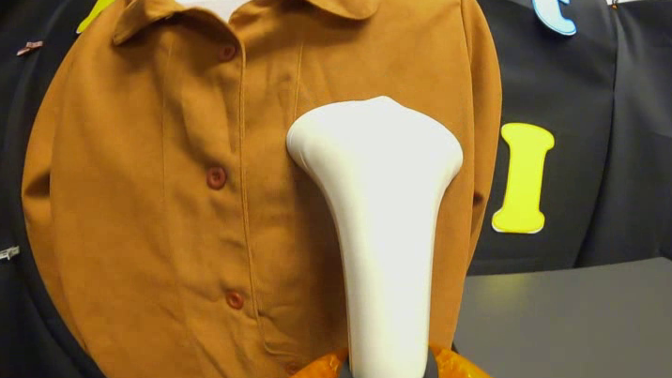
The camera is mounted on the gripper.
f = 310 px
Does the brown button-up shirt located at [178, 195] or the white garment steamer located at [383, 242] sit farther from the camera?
brown button-up shirt
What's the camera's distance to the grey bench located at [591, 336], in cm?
17.5
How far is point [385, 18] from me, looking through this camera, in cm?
20.0
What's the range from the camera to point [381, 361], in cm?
9.5
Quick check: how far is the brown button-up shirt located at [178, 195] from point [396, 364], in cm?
18.0
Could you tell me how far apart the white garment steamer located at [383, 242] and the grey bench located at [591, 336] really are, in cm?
25.5
